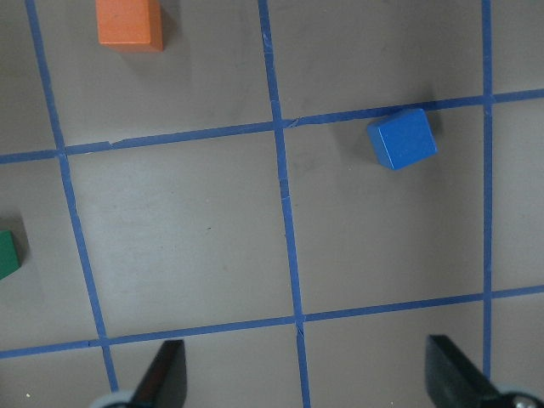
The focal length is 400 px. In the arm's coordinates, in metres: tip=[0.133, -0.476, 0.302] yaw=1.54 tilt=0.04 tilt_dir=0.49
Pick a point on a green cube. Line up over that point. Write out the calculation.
Green cube: at (10, 265)
Going straight down, the gripper lands at: (279, 215)
Gap right in the picture ~ -0.310 m
Gap up in the picture ~ -0.049 m
Picture right, in the arm's axes = (cos(yaw), sin(yaw)) = (cos(1.54), sin(1.54)) = (0.031, 1.000)
Picture up, in the arm's axes = (-sin(yaw), cos(yaw)) = (-1.000, 0.031)
Move = gap right * picture right + gap up * picture up = -0.310 * (0.031, 1.000) + (-0.049) * (-1.000, 0.031) = (0.039, -0.312) m
New position = tip + move = (0.133, -0.476) + (0.039, -0.312) = (0.172, -0.788) m
Length of the move = sqrt(0.039**2 + (-0.312)**2) = 0.314 m
Lined up before moving (within 0.02 m)? 0.314 >= 0.02, so no
